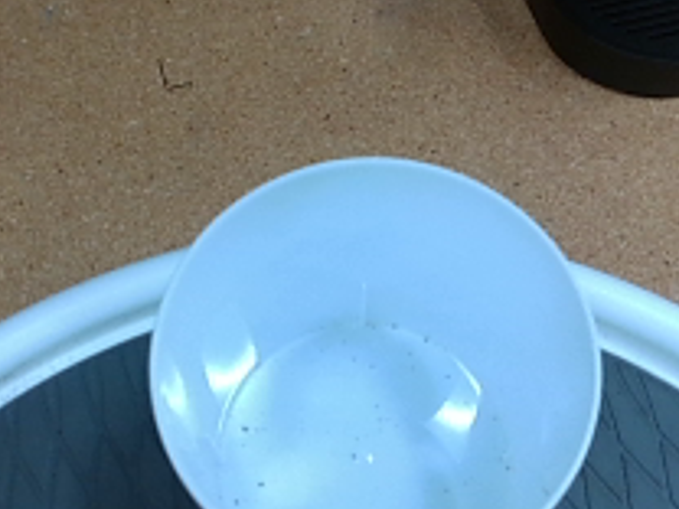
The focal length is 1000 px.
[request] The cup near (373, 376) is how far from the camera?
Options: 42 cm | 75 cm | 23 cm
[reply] 23 cm
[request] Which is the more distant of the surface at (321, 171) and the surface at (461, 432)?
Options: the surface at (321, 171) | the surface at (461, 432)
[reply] the surface at (461, 432)
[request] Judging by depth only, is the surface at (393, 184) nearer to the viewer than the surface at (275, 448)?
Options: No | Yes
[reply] Yes
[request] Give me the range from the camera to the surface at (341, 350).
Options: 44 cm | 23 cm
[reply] 23 cm
